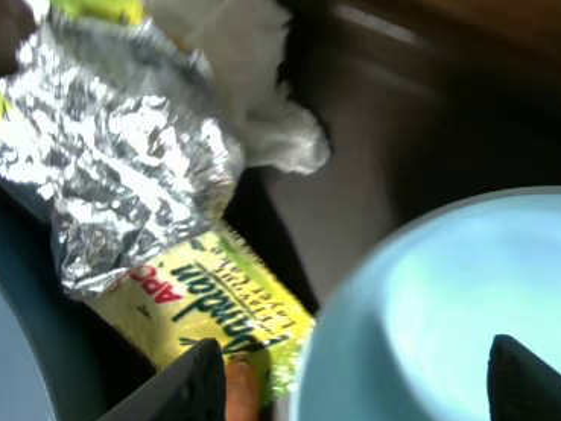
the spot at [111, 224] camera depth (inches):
6
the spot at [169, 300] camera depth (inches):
7
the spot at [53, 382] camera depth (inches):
6
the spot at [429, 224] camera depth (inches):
4
